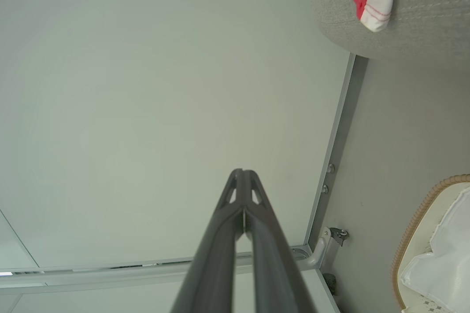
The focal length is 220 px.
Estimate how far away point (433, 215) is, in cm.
35.5
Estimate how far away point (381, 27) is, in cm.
18.6
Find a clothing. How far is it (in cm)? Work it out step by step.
Pixel: (371, 13)
Edge pixels: (357, 16), (390, 16)
Size in pixels = 390 - 357 = 33 px
True size ≈ 2.9 cm
Distance from the camera = focal length * true size / size in pixels = 220 * 2.9 / 33 = 19.3 cm
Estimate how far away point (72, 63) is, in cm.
57.6
